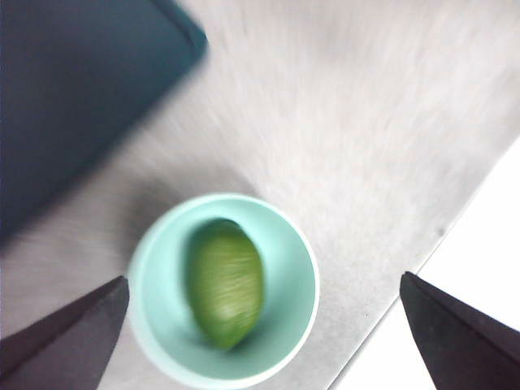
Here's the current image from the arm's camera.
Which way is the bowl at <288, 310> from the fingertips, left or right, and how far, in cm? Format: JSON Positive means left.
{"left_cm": -1.4}
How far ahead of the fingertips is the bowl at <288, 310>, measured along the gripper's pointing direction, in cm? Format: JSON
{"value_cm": 10.9}
